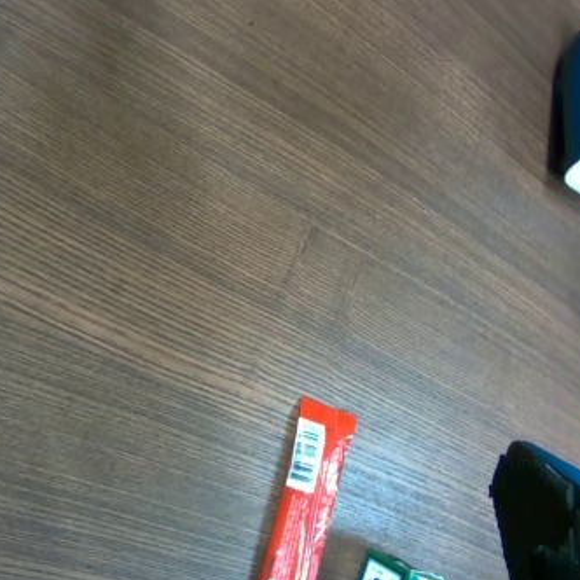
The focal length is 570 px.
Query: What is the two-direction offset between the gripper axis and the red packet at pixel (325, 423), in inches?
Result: The gripper should go 2.2 inches to the right and 4.7 inches down.
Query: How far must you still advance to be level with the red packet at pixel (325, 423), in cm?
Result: 15.2 centimetres ahead.
